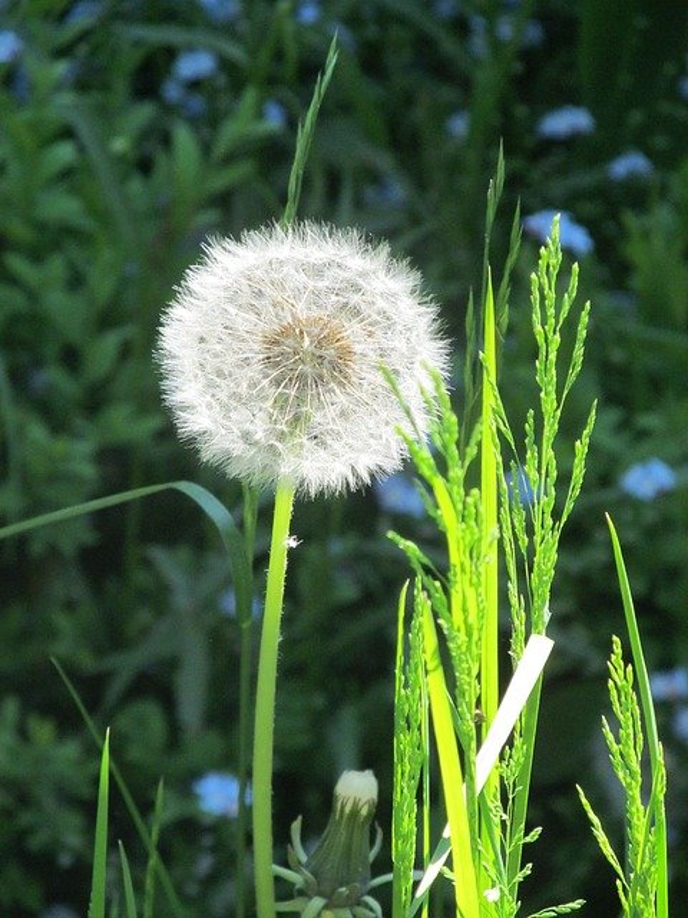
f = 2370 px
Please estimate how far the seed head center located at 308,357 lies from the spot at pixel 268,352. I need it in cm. 0.8 centimeters
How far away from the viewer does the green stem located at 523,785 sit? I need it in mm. 360 millimeters
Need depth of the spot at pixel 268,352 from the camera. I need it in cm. 38.9 centimeters
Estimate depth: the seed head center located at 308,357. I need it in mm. 385 millimeters
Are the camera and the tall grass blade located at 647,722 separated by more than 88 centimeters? No
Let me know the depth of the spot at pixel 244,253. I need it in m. 0.414 meters
